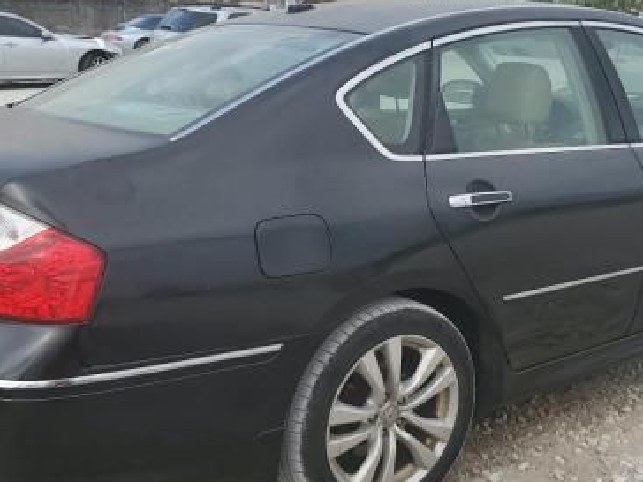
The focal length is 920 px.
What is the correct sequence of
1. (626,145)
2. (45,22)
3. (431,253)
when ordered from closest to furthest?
(431,253) → (626,145) → (45,22)

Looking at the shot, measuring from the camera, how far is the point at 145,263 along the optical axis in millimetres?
2289

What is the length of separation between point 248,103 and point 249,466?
1.02 m

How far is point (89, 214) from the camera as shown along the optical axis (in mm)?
2284

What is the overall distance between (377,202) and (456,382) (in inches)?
26.3

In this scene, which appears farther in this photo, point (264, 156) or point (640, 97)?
point (640, 97)

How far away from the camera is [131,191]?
235 centimetres

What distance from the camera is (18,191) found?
231 centimetres

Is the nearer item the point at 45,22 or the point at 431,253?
the point at 431,253

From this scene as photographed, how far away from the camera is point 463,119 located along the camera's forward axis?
2.98m

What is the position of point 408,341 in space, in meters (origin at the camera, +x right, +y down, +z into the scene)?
(0.26, 0.30, 2.75)

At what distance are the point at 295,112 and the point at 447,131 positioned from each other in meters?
0.55

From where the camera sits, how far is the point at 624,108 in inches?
134

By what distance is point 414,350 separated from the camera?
2.81 m

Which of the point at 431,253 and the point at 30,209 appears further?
the point at 431,253

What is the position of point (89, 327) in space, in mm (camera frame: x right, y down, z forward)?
(-552, 208, 2234)

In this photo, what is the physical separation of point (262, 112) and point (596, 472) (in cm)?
173

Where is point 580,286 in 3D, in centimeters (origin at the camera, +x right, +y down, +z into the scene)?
(91, 16, 316)

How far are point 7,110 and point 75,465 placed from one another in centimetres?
148

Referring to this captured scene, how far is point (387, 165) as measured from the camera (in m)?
2.73

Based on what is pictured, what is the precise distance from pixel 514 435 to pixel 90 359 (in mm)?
1805

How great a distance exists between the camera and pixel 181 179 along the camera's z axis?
7.91 ft

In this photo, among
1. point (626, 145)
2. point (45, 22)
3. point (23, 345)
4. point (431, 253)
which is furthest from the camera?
point (45, 22)
